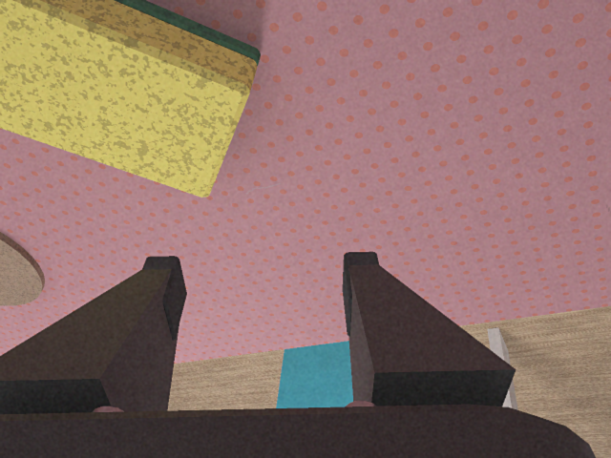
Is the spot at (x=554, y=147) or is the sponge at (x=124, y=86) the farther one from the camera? The spot at (x=554, y=147)
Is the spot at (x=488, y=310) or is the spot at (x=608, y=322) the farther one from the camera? The spot at (x=608, y=322)
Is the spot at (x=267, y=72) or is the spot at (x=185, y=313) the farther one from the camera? The spot at (x=185, y=313)
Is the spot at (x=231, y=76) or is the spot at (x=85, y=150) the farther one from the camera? The spot at (x=85, y=150)
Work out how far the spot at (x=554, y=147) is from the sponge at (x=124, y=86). 15.4 cm
